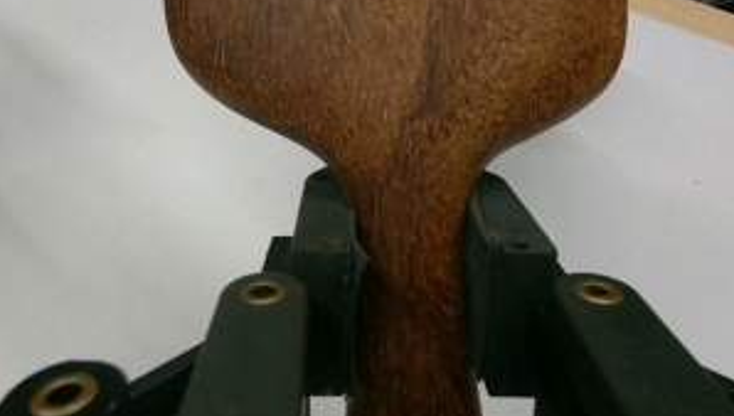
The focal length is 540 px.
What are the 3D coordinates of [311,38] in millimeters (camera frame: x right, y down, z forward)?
(-9, -26, 81)

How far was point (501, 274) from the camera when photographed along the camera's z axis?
71 mm

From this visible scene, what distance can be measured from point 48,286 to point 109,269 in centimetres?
2.4

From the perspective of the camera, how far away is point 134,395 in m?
0.062

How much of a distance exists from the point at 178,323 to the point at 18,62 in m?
0.220

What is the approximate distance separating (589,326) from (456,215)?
1.04 inches

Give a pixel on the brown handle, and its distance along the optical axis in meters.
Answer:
(415, 289), 0.082 meters

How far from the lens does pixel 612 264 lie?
0.241 meters

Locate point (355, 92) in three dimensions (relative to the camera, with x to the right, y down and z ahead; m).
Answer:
(-0.002, -0.018, 0.081)

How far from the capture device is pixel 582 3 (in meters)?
0.082

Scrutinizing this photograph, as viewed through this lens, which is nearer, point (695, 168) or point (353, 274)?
point (353, 274)

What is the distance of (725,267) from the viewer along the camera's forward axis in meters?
0.244

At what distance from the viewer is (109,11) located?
359mm

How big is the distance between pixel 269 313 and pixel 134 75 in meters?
0.296

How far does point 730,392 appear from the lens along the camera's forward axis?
6.3 cm

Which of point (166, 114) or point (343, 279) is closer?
point (343, 279)

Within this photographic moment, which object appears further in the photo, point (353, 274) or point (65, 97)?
point (65, 97)

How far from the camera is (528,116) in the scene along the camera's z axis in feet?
0.275
